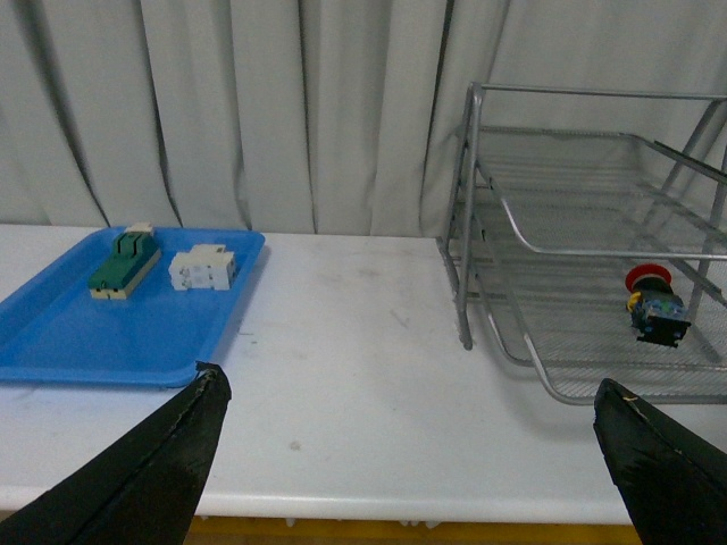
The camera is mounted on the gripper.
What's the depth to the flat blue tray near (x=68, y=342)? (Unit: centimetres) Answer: Estimated at 50.7 cm.
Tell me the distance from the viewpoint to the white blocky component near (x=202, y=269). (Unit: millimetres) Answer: The depth is 591 mm.
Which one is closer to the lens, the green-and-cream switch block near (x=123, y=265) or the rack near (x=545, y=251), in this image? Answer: The rack is in front.
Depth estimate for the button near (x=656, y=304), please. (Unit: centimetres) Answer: The button near (x=656, y=304) sits about 45.6 cm away.
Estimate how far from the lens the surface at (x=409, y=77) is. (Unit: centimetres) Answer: I'd say 59.9 cm.
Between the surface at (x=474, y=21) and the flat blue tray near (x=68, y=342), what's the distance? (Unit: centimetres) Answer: Best guess: 61.7 cm.
